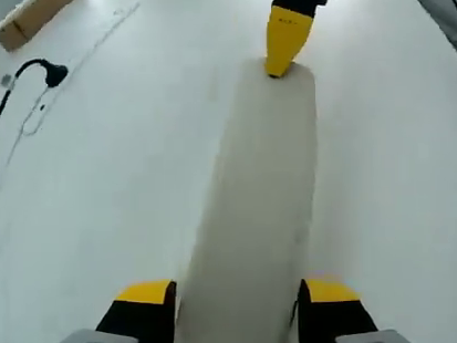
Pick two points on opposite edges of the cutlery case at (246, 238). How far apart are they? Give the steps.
Actual size ≈ 5.2 cm
Endpoints: (197, 228), (303, 251)
Size in the image = sqrt((303 - 197)^2 + (251 - 228)^2) = 108 px
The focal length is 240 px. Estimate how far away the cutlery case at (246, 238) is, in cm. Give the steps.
Distance from the camera = focal length * actual size / size in the image = 240 * 5.2 / 108 = 11.6 cm
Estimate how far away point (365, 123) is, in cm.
17.9
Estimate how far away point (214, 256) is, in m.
0.102
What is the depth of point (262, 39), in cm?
23.0
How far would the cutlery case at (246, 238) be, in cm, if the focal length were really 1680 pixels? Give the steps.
Distance from the camera = focal length * actual size / size in the image = 1680 * 5.2 / 108 = 80.9 cm
